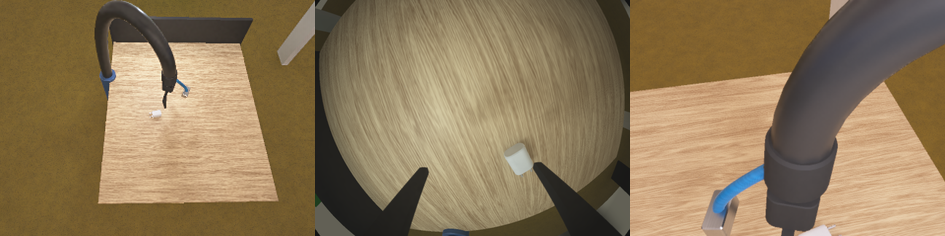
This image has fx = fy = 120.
Q: Let me know the depth of the spot at x=502, y=193.
A: 20.9 centimeters.
Q: How far apart are the spot at x=502, y=193 and the plug near x=518, y=159 in real space, point to point?
A: 10.8 centimeters.
Q: What depth does the camera see the plug near x=518, y=159 at?
A: 16.0 centimeters.
